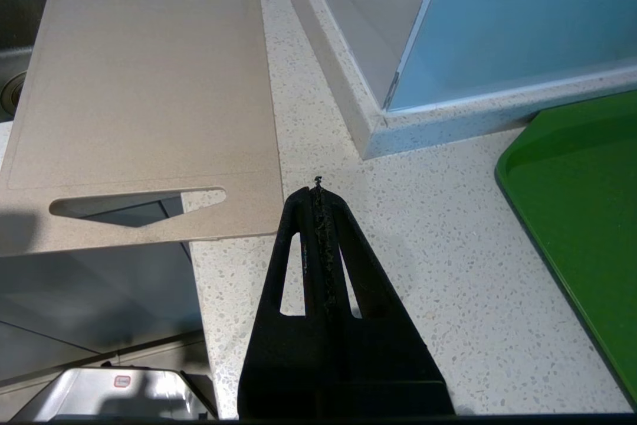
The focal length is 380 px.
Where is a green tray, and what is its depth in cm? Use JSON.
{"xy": [577, 163], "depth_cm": 39.1}
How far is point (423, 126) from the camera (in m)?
0.344
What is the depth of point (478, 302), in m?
0.306
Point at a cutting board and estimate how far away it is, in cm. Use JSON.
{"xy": [144, 118], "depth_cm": 37.4}
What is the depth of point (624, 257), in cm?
33.4
